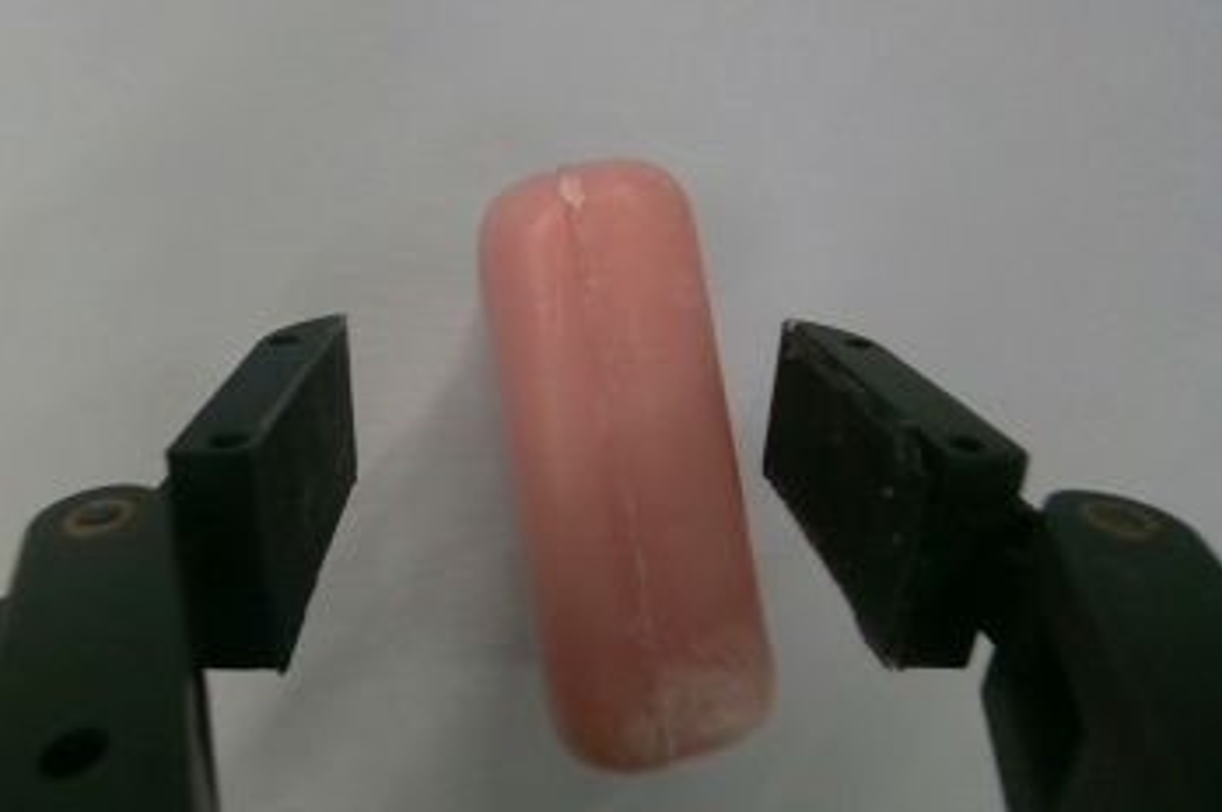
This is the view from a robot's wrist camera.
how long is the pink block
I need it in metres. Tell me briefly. The longest measurement of the pink block is around 0.076 metres.
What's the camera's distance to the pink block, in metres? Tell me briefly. The range from the camera to the pink block is 0.094 metres.
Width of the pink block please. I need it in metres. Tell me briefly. From the image, the width of the pink block is estimated at 0.030 metres.
